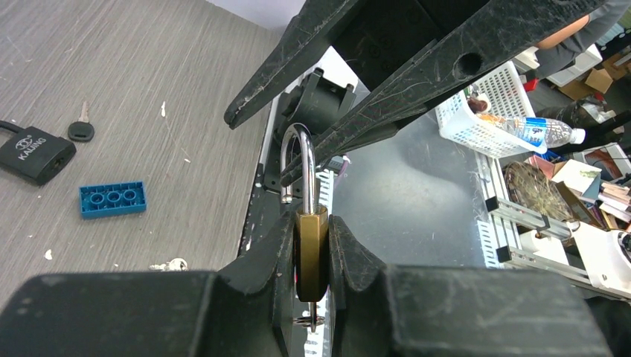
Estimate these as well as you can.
> Please tell me whether the black padlock located at (33, 152) or the black-headed key located at (79, 131) is farther from the camera.
The black-headed key.
> How far back from the lens is the surface at (580, 166)?
2109 millimetres.
> How much distance separates the camera from the shackle located at (309, 183)?
118 millimetres.
> Distance from the black-headed key located at (79, 131) to the brass padlock located at (312, 261)?
417 millimetres.
> What's the distance to the brass padlock located at (312, 261) from the camera position?
111 millimetres.
> How much extra depth does the surface at (626, 151) have over the surface at (470, 150)?
2195 millimetres.
> the blue brick located at (112, 199) or the surface at (599, 76) nearer to camera
The blue brick located at (112, 199).
